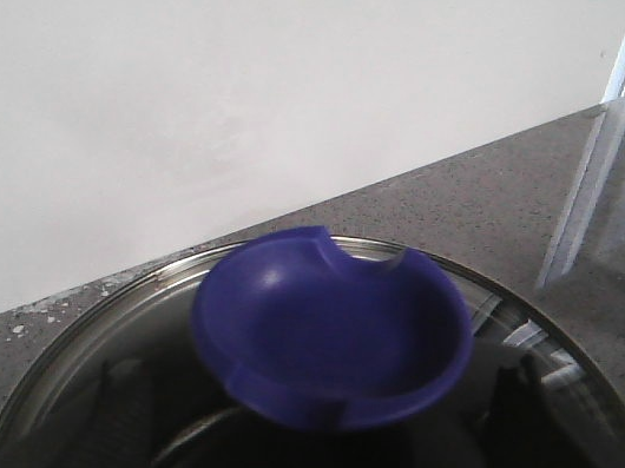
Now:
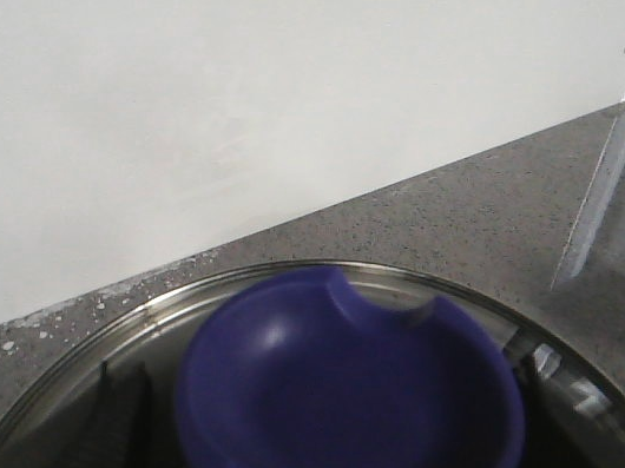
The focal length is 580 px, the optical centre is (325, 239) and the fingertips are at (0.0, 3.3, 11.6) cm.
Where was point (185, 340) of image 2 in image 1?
[192, 298]
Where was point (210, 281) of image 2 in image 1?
[213, 252]
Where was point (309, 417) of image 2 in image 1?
[299, 340]
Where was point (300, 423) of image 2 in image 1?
[291, 344]
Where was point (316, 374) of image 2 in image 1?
[304, 308]
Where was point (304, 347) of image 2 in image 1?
[296, 288]
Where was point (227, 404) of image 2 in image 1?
[231, 328]
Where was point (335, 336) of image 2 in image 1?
[321, 281]
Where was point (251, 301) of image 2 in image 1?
[251, 252]
